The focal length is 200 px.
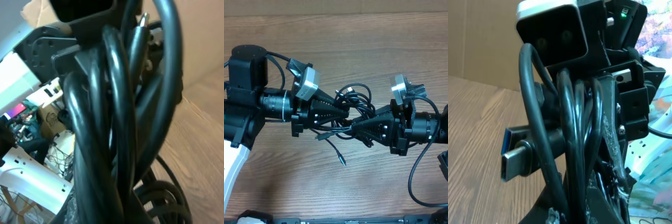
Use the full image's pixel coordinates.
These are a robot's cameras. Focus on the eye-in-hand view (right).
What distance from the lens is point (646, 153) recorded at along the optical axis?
42.5 cm

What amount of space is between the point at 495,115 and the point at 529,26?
67.0cm

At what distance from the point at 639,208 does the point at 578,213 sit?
1736 millimetres

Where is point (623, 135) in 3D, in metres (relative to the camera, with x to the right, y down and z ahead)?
(0.052, 0.019, 0.161)

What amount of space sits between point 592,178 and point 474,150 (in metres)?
0.585

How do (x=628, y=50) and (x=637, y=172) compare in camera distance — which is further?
(x=637, y=172)

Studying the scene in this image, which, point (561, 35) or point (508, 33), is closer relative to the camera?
point (561, 35)

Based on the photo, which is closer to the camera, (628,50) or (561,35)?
(561,35)

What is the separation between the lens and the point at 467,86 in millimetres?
880

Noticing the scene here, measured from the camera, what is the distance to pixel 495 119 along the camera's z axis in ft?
2.455

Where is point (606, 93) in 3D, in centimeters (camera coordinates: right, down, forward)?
(3.4, -1.3, 14.4)

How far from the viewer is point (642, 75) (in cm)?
16.6

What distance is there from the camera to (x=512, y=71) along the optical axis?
2.991 feet

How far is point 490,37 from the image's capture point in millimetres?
837

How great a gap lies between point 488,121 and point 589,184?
699 millimetres

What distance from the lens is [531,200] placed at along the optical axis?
51.6cm

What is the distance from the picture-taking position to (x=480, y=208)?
46.6 centimetres

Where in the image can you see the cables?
[575, 143]
